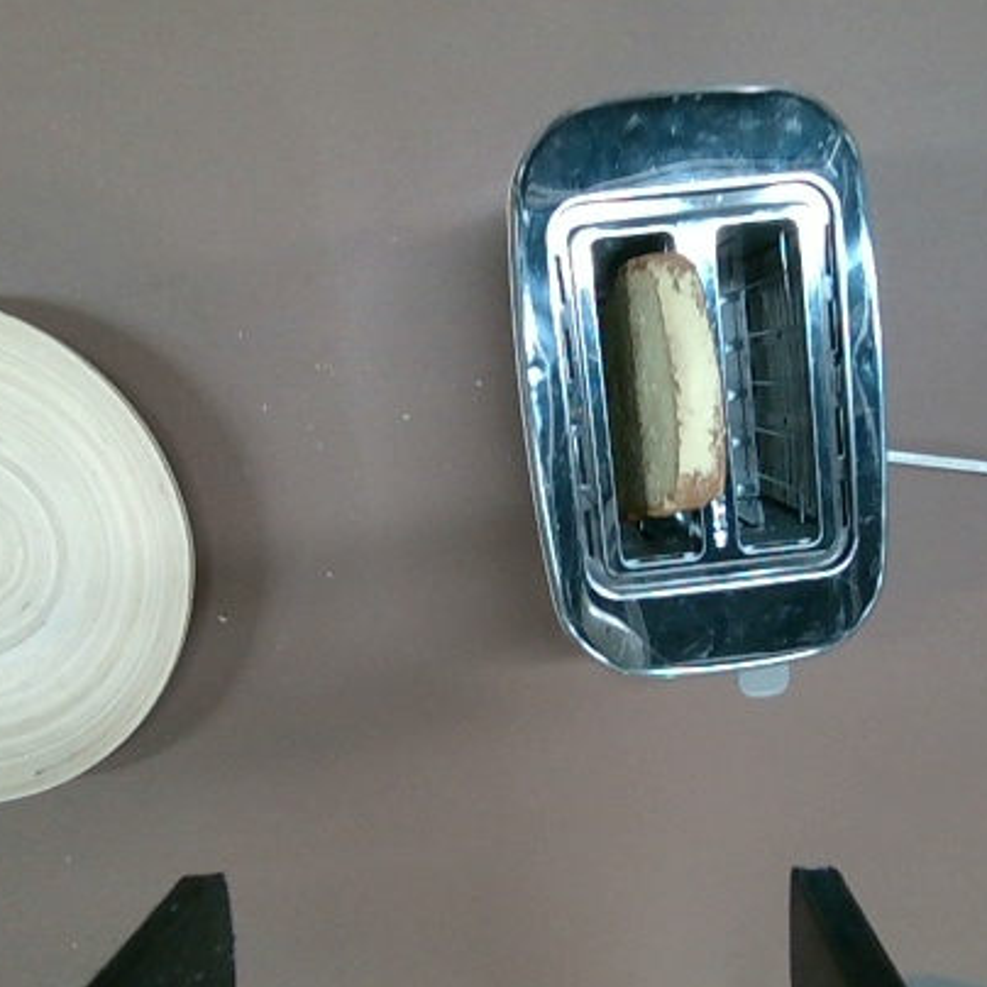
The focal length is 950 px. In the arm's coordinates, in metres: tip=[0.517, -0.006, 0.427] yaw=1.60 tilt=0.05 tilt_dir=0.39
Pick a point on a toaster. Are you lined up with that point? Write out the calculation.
Toaster: pixel (719, 624)
Where the gripper would land: (539, 531)
Offset right in the image ~ 0.080 m
Offset up in the image ~ -0.015 m
Image right, in the arm's axes = (cos(yaw), sin(yaw)) = (cos(1.60), sin(1.60)) = (-0.029, 1.000)
Image up, in the arm's axes = (-sin(yaw), cos(yaw)) = (-1.000, -0.029)
Move = offset right * image right + offset up * image up = 0.080 * (-0.029, 1.000) + (-0.015) * (-1.000, -0.029) = (0.013, 0.080) m
Goal = tip + move = (0.517, -0.006) + (0.013, 0.080) = (0.530, 0.074) m
Distance to move = sqrt(0.013**2 + 0.080**2) = 0.081 m
Lined up (within 0.02 m)? 0.081 >= 0.02, so no
